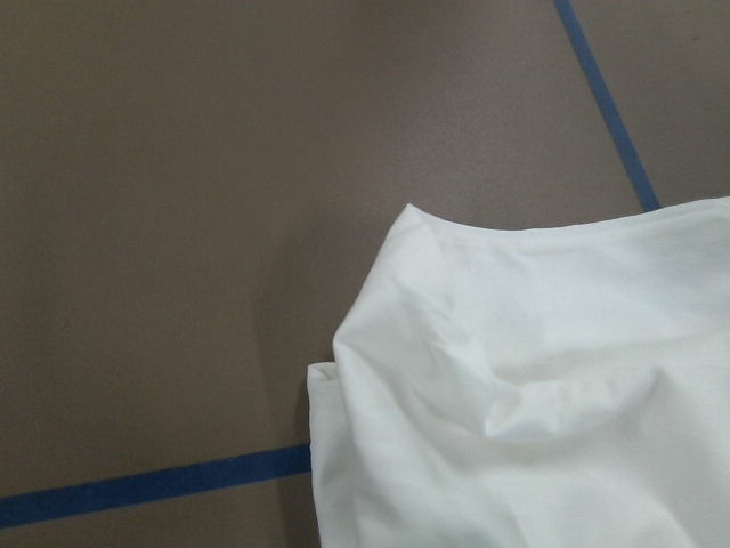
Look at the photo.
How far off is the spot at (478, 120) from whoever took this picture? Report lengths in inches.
10.5 in, roughly.
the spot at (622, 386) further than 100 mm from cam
Yes.
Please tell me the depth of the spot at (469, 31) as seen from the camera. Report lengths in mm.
Maybe 289 mm.
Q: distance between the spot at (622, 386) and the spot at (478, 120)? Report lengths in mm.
About 142 mm.
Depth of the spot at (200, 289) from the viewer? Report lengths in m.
That's 0.216 m.
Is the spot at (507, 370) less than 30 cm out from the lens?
Yes.
